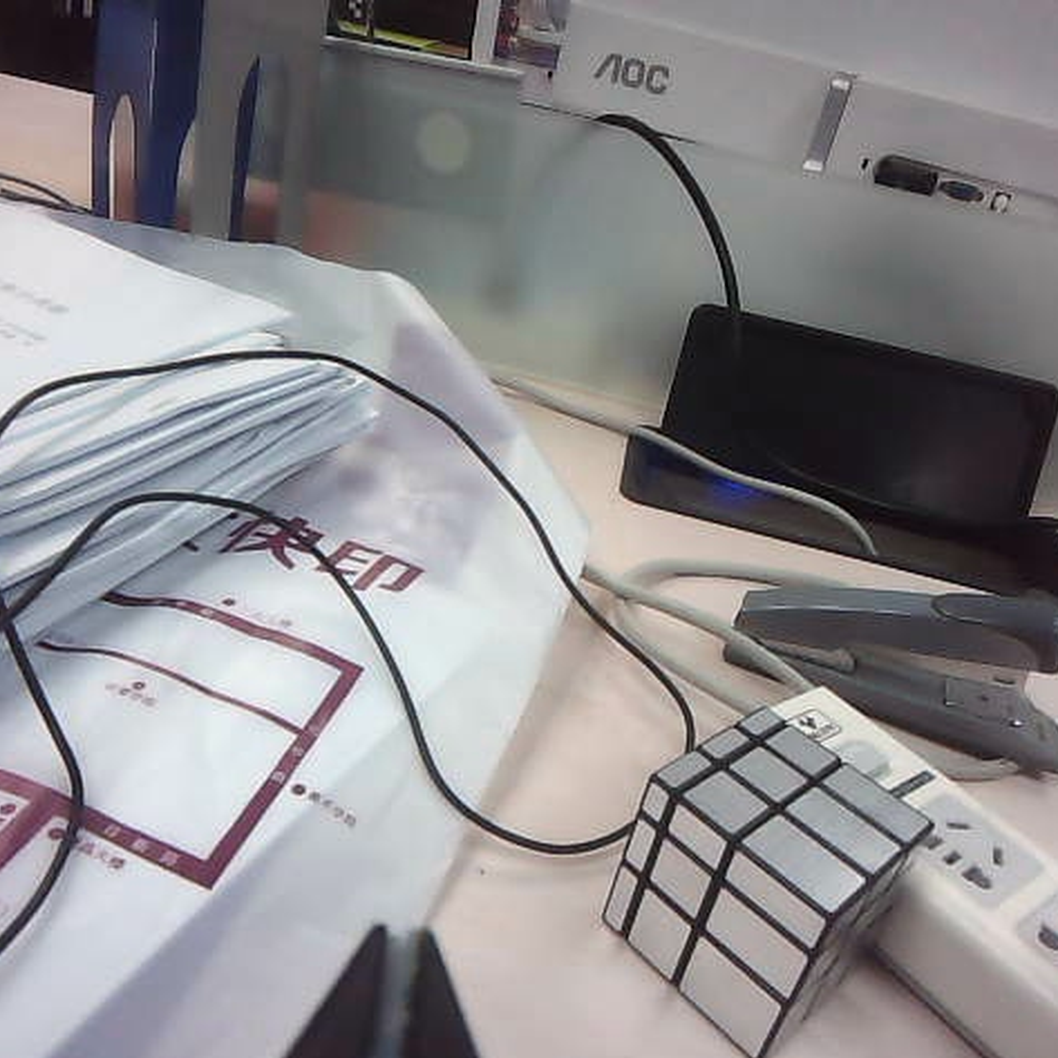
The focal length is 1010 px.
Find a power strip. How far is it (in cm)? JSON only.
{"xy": [989, 933], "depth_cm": 27.7}
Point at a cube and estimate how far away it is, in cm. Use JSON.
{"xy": [766, 851], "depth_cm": 25.5}
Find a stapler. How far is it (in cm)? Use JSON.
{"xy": [936, 665], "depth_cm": 40.4}
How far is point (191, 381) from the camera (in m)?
0.369
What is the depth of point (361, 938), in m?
0.270
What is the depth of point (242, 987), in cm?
24.7
